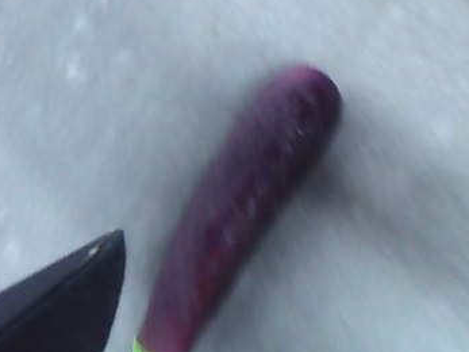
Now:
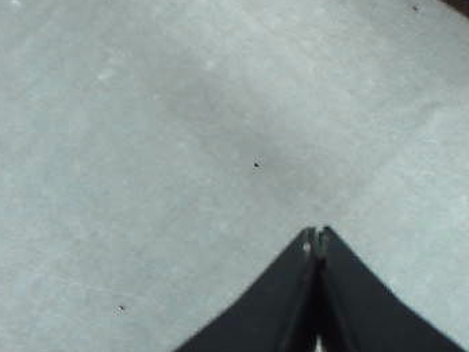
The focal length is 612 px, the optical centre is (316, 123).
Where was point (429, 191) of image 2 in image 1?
out of view
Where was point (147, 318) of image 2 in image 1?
out of view
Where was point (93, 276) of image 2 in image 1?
out of view
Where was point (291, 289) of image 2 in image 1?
on the gripper
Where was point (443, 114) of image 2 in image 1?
out of view
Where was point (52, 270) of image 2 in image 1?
out of view
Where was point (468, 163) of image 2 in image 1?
out of view
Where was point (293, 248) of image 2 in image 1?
on the gripper
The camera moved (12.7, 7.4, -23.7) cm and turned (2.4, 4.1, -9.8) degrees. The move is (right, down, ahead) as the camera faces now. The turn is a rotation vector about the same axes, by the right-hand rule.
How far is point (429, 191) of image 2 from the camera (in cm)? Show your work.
Match in image 1: out of view, so can't triangulate
Depth ≈ 46.4 cm
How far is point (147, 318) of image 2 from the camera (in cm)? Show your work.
Match in image 1: out of view, so can't triangulate
Depth ≈ 45.7 cm
